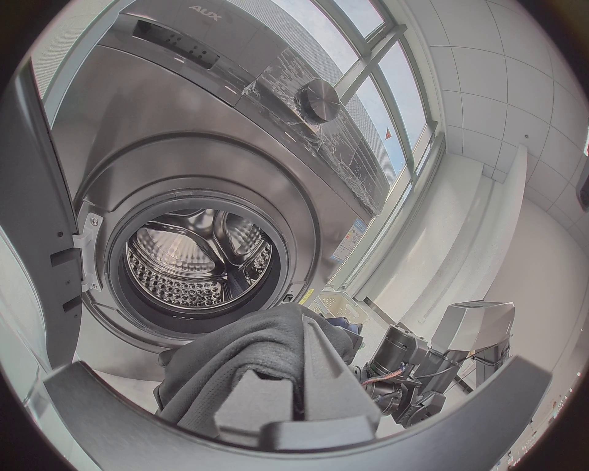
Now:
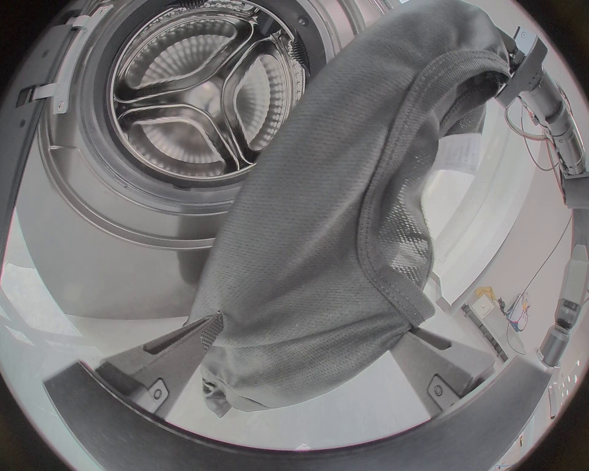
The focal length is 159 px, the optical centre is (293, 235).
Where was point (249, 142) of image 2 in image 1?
[236, 250]
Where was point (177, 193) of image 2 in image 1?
[183, 333]
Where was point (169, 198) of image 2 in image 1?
[178, 336]
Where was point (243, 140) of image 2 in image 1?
[230, 250]
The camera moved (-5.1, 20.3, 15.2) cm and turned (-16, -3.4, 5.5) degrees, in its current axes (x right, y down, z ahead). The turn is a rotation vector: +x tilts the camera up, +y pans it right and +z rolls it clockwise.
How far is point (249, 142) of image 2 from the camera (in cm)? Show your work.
In image 1: (236, 250)
Lens distortion: too large to triangulate
Depth ≈ 44.7 cm
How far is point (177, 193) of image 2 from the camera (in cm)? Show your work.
In image 1: (183, 333)
Lens distortion: too large to triangulate
Depth ≈ 17.3 cm
